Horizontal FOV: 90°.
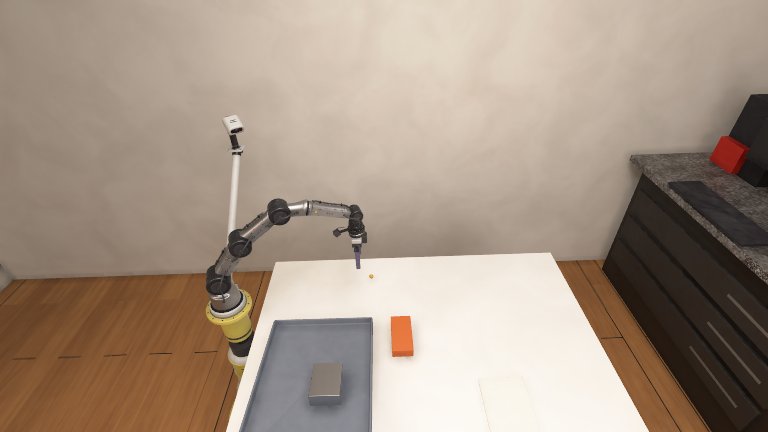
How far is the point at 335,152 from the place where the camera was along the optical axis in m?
2.388

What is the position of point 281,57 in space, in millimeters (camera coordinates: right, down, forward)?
(-542, -838, 2052)

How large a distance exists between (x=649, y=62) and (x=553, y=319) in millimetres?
1557

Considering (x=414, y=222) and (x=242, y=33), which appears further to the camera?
(x=414, y=222)

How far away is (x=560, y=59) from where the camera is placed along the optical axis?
2.091 m

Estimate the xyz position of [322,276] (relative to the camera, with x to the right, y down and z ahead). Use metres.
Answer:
(-0.287, 0.283, 1.813)

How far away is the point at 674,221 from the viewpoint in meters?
2.144

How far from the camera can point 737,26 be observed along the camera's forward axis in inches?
79.26

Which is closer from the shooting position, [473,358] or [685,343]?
[473,358]

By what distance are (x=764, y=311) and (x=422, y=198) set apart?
1740 millimetres

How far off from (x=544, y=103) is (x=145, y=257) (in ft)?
9.554

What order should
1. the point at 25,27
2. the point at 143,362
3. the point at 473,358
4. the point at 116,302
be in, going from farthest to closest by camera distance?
the point at 116,302 > the point at 143,362 > the point at 25,27 > the point at 473,358

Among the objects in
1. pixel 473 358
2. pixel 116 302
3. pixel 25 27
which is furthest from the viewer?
pixel 116 302

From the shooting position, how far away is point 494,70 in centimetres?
211.7

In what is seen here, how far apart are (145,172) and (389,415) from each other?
212.3cm

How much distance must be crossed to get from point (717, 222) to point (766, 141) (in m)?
0.520

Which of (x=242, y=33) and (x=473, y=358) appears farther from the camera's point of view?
(x=242, y=33)

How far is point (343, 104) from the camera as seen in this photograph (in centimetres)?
221.0

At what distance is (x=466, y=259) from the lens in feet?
6.173

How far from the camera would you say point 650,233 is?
2352 mm

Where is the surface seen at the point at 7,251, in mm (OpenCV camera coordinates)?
(-2710, 256, 2795)

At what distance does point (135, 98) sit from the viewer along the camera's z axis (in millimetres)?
2163

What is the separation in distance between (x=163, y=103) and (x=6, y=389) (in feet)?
6.169
